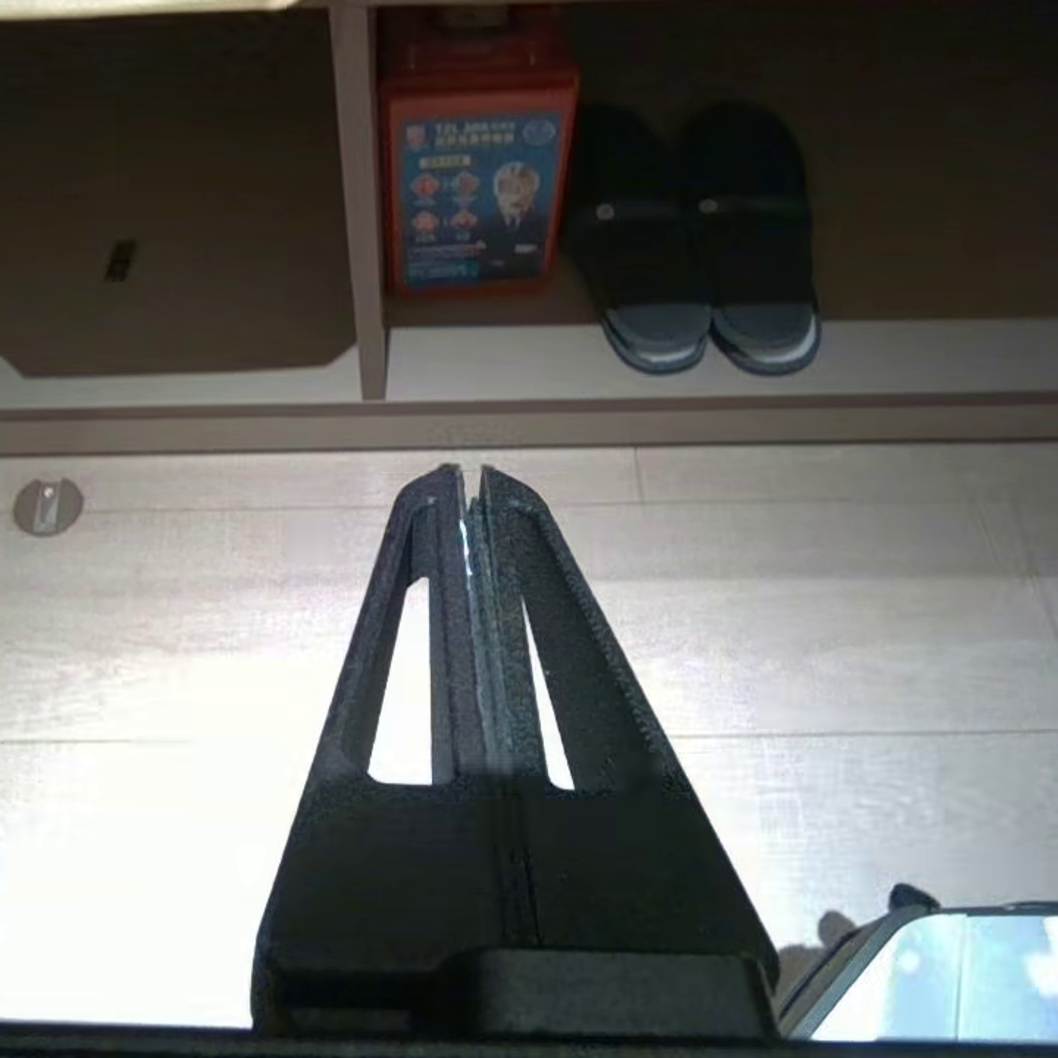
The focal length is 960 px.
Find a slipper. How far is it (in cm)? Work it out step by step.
Pixel: (625, 229)
Endpoints: (571, 255), (683, 224)
Size in pixels = √((683 − 571)² + (255 − 224)²) = 116 px
Real size ≈ 9.4 cm
Depth = focal length × real size / size in pixels = 960 × 9.4 / 116 = 77.8 cm
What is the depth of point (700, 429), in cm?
79.7
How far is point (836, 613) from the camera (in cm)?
75.4
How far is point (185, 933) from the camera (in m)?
0.655
